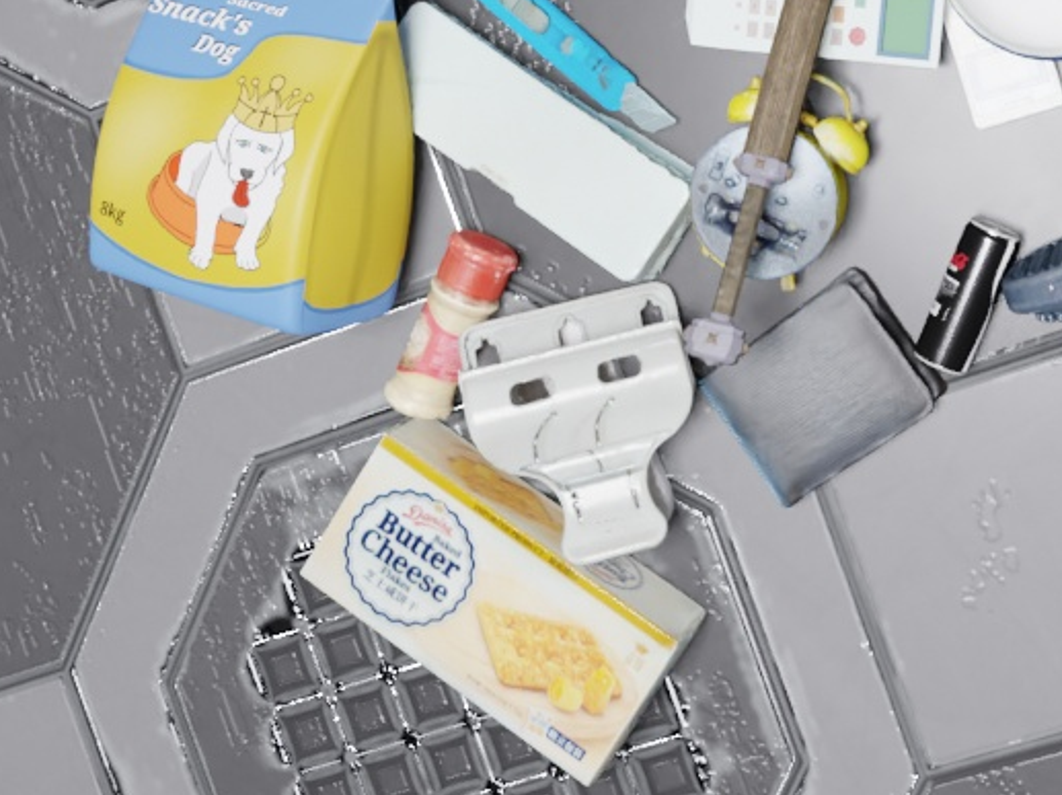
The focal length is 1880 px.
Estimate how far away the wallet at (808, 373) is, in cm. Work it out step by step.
Edges: (741, 447), (904, 329)
Actual size: about 11.1 cm
Size in pixels = sqrt((904 - 741)^2 + (447 - 329)^2) = 201 px
Distance = focal length * actual size / size in pixels = 1880 * 11.1 / 201 = 103.8 cm
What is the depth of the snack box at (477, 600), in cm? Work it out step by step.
Edges: (347, 490), (648, 702)
Actual size: about 20.9 cm
Size in pixels = sqrt((648 - 347)^2 + (702 - 490)^2) = 368 px
Distance = focal length * actual size / size in pixels = 1880 * 20.9 / 368 = 106.8 cm
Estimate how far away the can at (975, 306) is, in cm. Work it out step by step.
Edges: (999, 221), (935, 372)
Actual size: about 8.8 cm
Size in pixels = sqrt((999 - 935)^2 + (372 - 221)^2) = 164 px
Distance = focal length * actual size / size in pixels = 1880 * 8.8 / 164 = 100.9 cm
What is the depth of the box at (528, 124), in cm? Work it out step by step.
Edges: (401, 29), (686, 230)
Actual size: about 19.5 cm
Size in pixels = sqrt((686 - 401)^2 + (230 - 29)^2) = 349 px
Distance = focal length * actual size / size in pixels = 1880 * 19.5 / 349 = 105.0 cm
